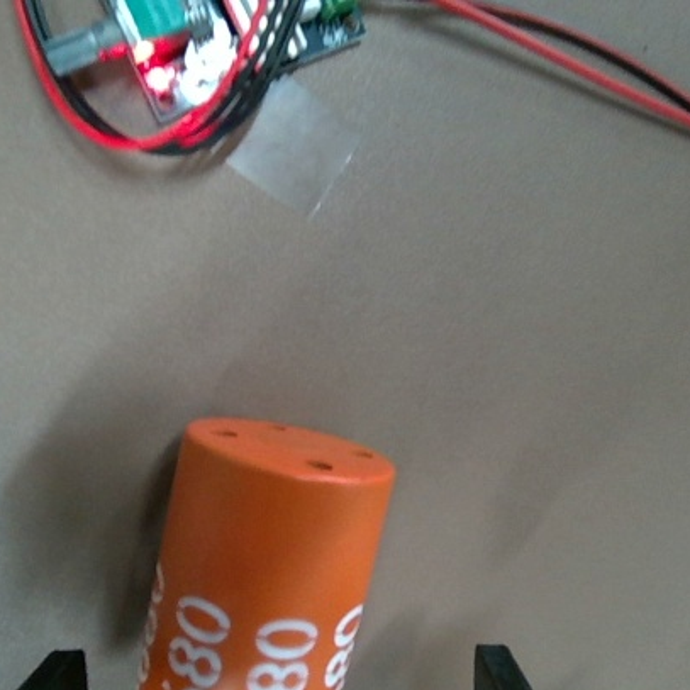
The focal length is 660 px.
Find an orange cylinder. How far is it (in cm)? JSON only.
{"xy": [277, 507], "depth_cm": 12.2}
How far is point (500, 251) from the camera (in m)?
0.165
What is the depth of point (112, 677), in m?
0.163
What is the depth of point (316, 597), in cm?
12.7
